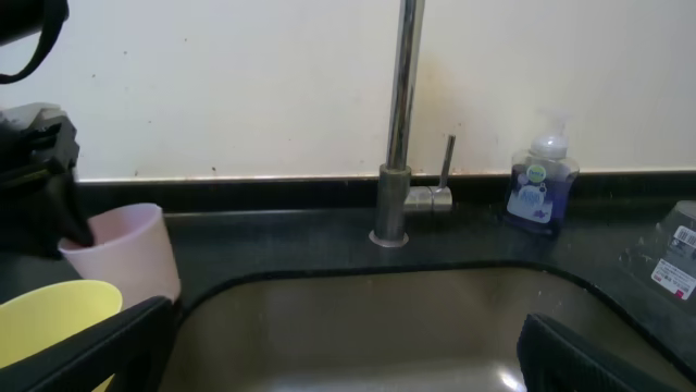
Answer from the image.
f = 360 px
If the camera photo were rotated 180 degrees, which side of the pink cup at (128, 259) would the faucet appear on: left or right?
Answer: left
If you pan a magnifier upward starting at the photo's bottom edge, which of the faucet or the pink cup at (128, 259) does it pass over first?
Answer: the pink cup
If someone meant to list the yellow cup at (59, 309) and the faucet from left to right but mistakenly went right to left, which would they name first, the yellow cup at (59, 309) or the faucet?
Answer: the faucet
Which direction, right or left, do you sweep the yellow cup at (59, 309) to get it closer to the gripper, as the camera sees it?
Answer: right
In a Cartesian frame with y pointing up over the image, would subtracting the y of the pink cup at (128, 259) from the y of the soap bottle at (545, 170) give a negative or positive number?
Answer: positive
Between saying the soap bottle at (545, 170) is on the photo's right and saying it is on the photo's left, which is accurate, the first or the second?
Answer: the first
